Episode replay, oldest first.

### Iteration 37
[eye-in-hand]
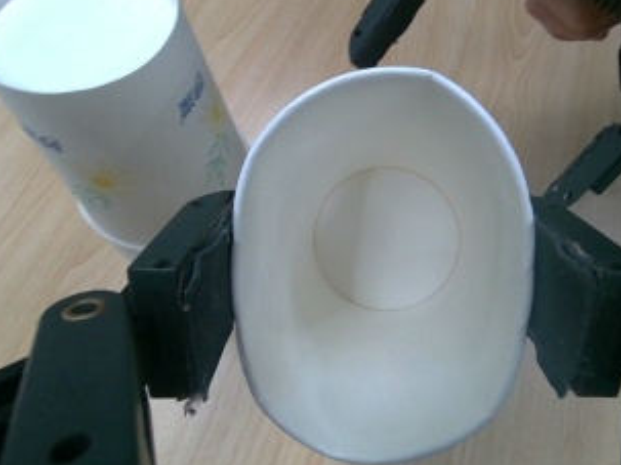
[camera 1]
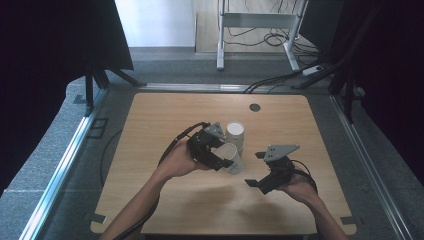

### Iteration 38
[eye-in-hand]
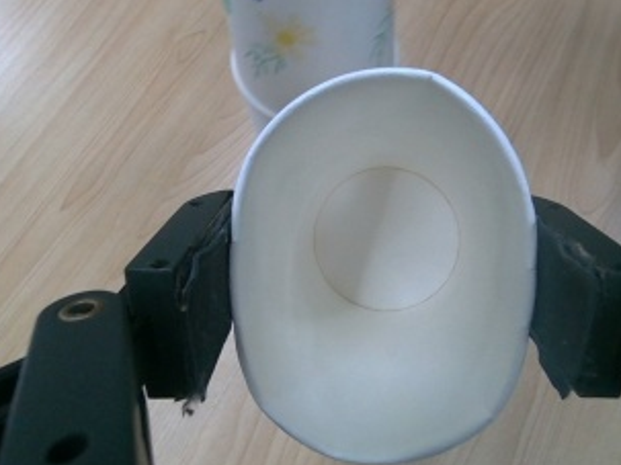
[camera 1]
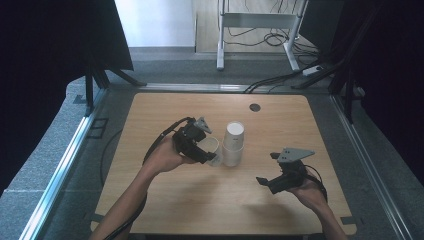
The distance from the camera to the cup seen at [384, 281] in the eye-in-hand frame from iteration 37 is 11.4 cm.
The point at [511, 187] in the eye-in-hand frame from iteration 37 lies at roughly 9.0 cm from the camera.
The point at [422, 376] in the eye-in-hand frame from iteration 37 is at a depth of 9.6 cm.
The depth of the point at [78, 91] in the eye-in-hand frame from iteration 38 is 31.5 cm.
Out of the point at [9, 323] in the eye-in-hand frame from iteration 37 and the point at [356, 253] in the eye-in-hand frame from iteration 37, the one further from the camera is the point at [9, 323] in the eye-in-hand frame from iteration 37.
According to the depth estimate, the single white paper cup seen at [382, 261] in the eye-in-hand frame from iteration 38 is 11.7 cm from the camera.
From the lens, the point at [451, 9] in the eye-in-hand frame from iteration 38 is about 30.9 cm away.
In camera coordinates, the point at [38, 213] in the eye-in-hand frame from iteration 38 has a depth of 29.1 cm.
